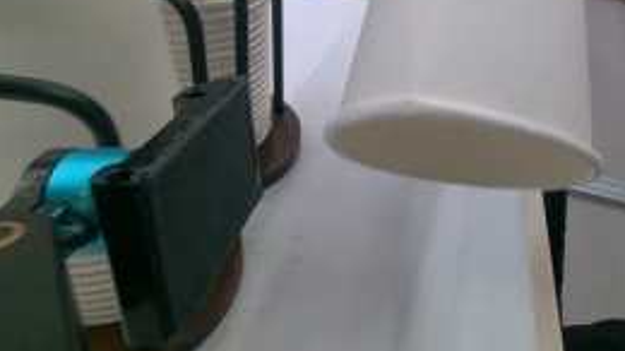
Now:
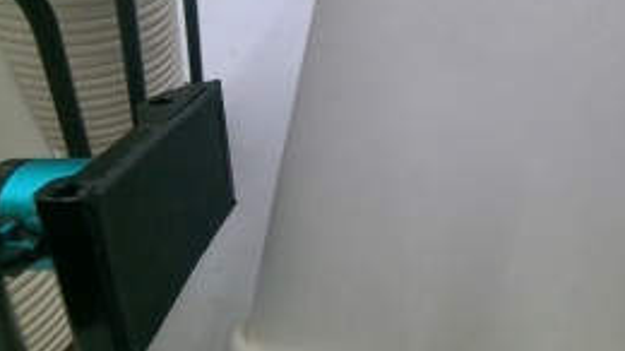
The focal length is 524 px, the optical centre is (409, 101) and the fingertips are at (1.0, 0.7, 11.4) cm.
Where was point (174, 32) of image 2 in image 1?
[266, 48]
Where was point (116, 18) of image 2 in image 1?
[234, 31]
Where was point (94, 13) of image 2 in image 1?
[220, 27]
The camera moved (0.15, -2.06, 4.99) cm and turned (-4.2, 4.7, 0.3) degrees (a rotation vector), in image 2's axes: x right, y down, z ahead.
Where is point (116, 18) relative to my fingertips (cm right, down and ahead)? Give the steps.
Match in image 1: (234, 31)
Lens distortion: small
Without the rotation = (234, 31) rotated by (4.2, -4.7, -0.3) degrees = (182, -10)
Parallax in x = 182 - 116 = 66 px
Pixels from centre = 182 - 409 = -227 px
Depth = (focal length * move right - pixels from centre * move ahead) / parallax = (524 * 0.15 - (-227) * 4.99) / 66 = (78.6 - (-1132.73)) / 66 = 1211.33 / 66 = 18.4 cm
Right of the camera = (x - centre x) * depth / focal length = (116 - 409) * 18.4 / 524 = -10.3 cm
Down from the camera = (y - centre y) * depth / focal length = (18 - 101) * 18.4 / 524 = -2.9 cm
From the fingertips = (right, down, depth) - fingertips = (-10.3, -2.9, 18.4) - (1.0, 0.7, 11.4) = (-11.3, -3.6, 7.0) cm
Between the fingers? no
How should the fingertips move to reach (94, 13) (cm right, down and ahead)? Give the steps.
Match in image 1: (220, 27)
Lens distortion: small
Without the rotation = (220, 27) rotated by (4.2, -4.7, -0.3) degrees = (166, -15)
Parallax in x = 166 - 94 = 72 px
Pixels from centre = 166 - 409 = -243 px
Depth = (focal length * move right - pixels from centre * move ahead) / parallax = (524 * 0.15 - (-243) * 4.99) / 72 = (78.6 - (-1212.57)) / 72 = 1291.17 / 72 = 17.9 cm
Right of the camera = (x - centre x) * depth / focal length = (94 - 409) * 17.9 / 524 = -10.8 cm
Down from the camera = (y - centre y) * depth / focal length = (13 - 101) * 17.9 / 524 = -3.0 cm
From the fingertips = (right, down, depth) - fingertips = (-10.8, -3.0, 17.9) - (1.0, 0.7, 11.4) = (-11.8, -3.7, 6.5) cm
Between the fingers? no
